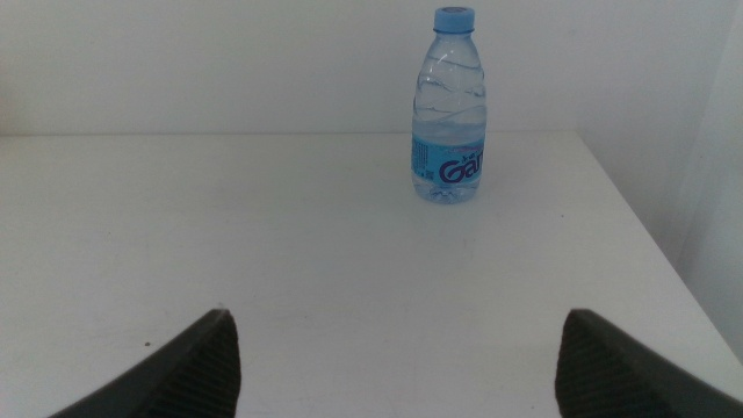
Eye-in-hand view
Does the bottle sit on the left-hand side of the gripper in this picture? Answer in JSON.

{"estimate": false}

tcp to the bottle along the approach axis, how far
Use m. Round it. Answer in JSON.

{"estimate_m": 0.34}

